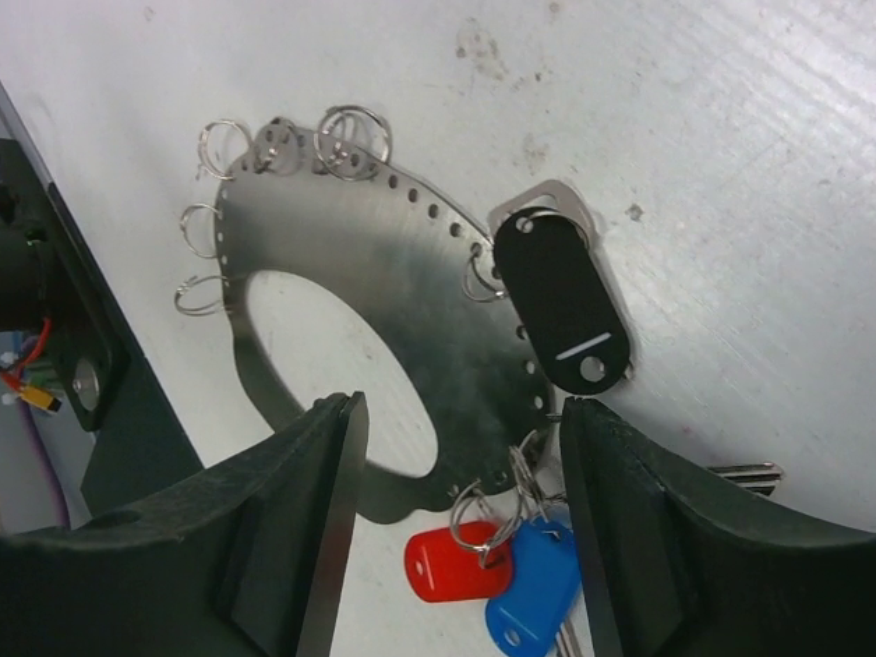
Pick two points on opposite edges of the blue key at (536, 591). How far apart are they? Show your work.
Real size ≈ 1.8 cm
Edge pixels: (512, 582), (571, 605)
Size in the image = √((571 − 512)² + (605 − 582)²) = 63 px
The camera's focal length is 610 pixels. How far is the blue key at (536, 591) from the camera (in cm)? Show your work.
Depth = focal length × real size / size in the image = 610 × 1.8 / 63 = 17.4 cm
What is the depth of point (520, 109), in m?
0.16
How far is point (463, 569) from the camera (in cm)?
18.3
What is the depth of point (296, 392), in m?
0.24
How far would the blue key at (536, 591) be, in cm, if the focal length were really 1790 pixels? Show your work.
Depth = focal length × real size / size in the image = 1790 × 1.8 / 63 = 51.1 cm
